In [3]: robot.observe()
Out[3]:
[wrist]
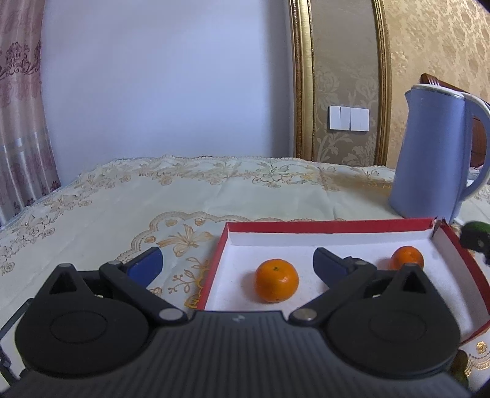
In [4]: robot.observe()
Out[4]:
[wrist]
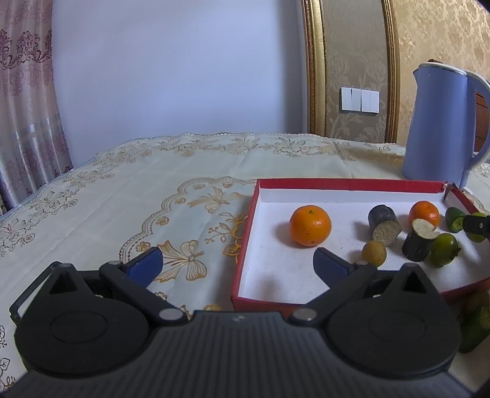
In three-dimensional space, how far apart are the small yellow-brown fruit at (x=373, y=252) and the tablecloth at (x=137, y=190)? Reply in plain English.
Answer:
Going straight from the small yellow-brown fruit at (x=373, y=252) to the tablecloth at (x=137, y=190) covers 37.0cm.
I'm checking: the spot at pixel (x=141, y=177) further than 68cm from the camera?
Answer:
nope
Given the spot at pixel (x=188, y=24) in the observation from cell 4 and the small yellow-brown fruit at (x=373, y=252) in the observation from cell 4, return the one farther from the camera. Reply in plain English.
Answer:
Of the spot at pixel (x=188, y=24) in the observation from cell 4 and the small yellow-brown fruit at (x=373, y=252) in the observation from cell 4, the more distant from the viewpoint is the spot at pixel (x=188, y=24) in the observation from cell 4.
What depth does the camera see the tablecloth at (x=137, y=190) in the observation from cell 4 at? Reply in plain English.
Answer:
Relative to the camera, the tablecloth at (x=137, y=190) in the observation from cell 4 sits at a depth of 38.1cm.
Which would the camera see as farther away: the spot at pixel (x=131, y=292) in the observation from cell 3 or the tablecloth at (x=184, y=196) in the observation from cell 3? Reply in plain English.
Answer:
Out of the spot at pixel (x=131, y=292) in the observation from cell 3 and the tablecloth at (x=184, y=196) in the observation from cell 3, the one further from the camera is the tablecloth at (x=184, y=196) in the observation from cell 3.
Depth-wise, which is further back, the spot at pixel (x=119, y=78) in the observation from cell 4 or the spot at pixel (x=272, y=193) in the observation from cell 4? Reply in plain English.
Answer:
In terms of distance to the camera, between the spot at pixel (x=119, y=78) in the observation from cell 4 and the spot at pixel (x=272, y=193) in the observation from cell 4 the larger belongs to the spot at pixel (x=119, y=78) in the observation from cell 4.
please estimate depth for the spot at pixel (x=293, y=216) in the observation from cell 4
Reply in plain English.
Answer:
From the look of it, the spot at pixel (x=293, y=216) in the observation from cell 4 is 22.4cm from the camera.
